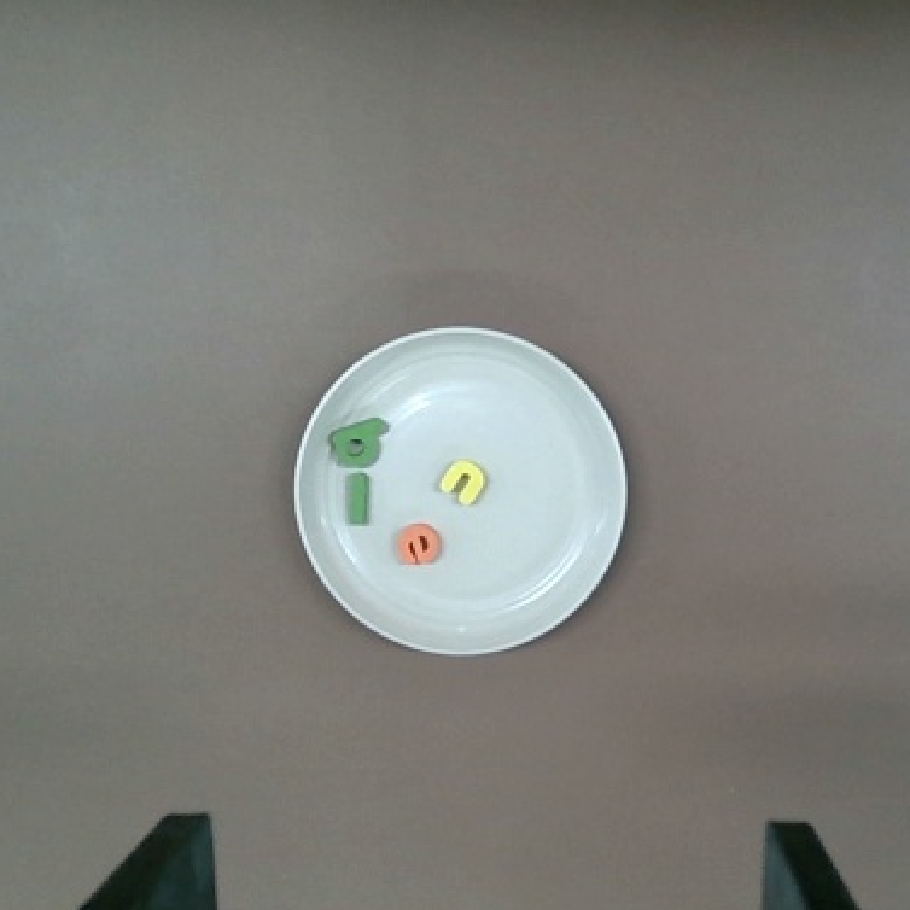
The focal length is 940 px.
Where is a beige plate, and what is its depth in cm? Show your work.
Position in the image: (541, 551)
Endpoints: (293, 492), (626, 492)
Apparent size = 626 - 293 = 333 px
True size ≈ 19.9 cm
Distance = focal length * true size / apparent size = 940 * 19.9 / 333 = 56.2 cm
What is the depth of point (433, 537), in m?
0.581
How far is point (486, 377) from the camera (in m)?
0.570
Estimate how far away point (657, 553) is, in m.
0.594
